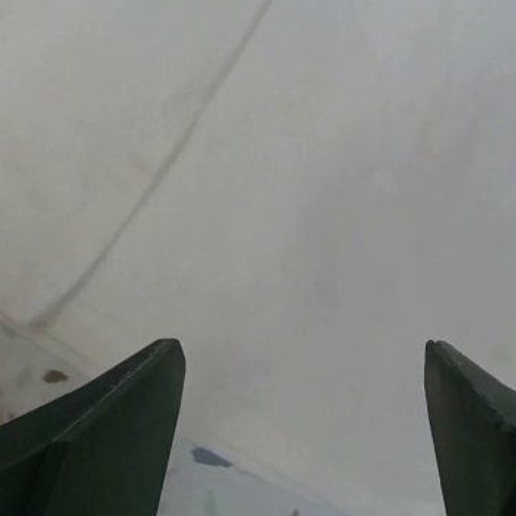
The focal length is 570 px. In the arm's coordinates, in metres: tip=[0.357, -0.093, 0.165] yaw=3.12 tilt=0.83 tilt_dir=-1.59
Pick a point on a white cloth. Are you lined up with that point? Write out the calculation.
White cloth: pixel (389, 147)
Where the gripper would land if lowered vertically: (313, 301)
Error right in the image ≈ 0.039 m
Error up in the image ≈ 0.081 m
Image right, in the arm's axes = (cos(yaw), sin(yaw)) = (cos(3.12), sin(3.12)) = (-1.000, 0.022)
Image up, in the arm's axes = (-sin(yaw), cos(yaw)) = (-0.022, -1.000)
Move = error right · image right + error up · image up = 0.039 · (-1.000, 0.022) + 0.081 · (-0.022, -1.000) = (-0.041, -0.080) m
New position = tip + move = (0.357, -0.093) + (-0.041, -0.080) = (0.316, -0.173) m
Distance to move = √((-0.041)² + (-0.080)²) = 0.090 m
Lined up (within 0.02 m)? 0.090 ≥ 0.02, so no
